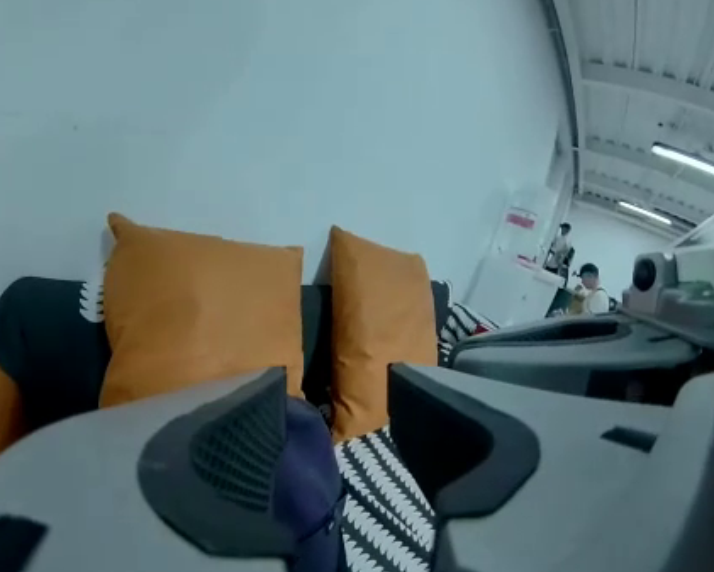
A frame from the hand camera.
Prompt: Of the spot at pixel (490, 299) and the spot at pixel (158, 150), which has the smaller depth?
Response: the spot at pixel (158, 150)

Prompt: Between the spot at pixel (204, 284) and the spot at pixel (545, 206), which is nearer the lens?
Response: the spot at pixel (204, 284)

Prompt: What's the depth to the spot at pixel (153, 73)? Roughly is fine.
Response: about 10 inches

